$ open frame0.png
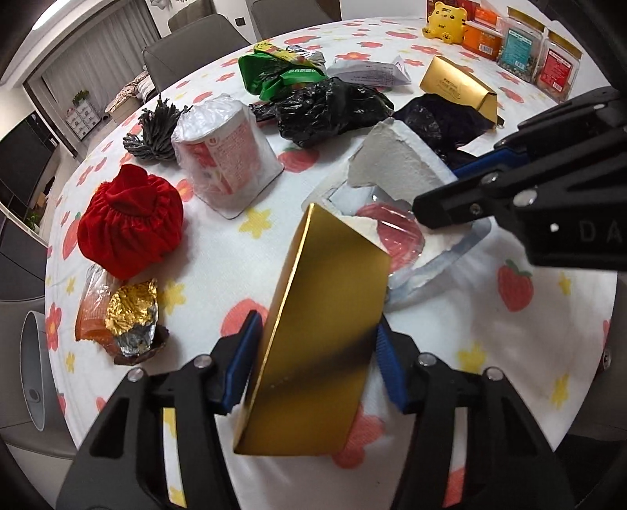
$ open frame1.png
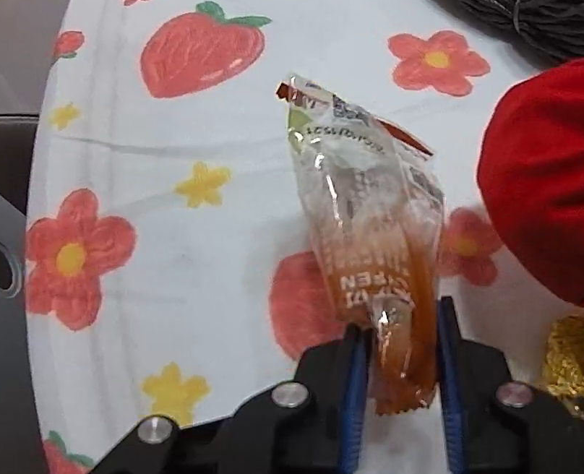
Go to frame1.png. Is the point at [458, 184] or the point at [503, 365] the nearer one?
That would be the point at [503, 365].

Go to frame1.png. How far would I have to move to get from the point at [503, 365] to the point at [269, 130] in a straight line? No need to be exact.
About 6 in.

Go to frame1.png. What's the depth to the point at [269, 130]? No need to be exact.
Depth: 8 in.

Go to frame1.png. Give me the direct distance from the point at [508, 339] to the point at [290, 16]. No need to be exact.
Straight line: 8 in.

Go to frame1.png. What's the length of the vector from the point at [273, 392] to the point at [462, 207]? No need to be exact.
Close to 5 in.

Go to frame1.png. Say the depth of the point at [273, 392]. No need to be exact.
Looks like 3 in.

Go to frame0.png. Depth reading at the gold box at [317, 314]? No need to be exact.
The gold box at [317, 314] sits about 4 in away.

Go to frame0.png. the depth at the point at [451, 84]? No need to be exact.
Approximately 7 in.

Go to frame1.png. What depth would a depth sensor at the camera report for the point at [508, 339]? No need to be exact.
Around 6 in.

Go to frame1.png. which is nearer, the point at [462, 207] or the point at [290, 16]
The point at [462, 207] is the nearer one.

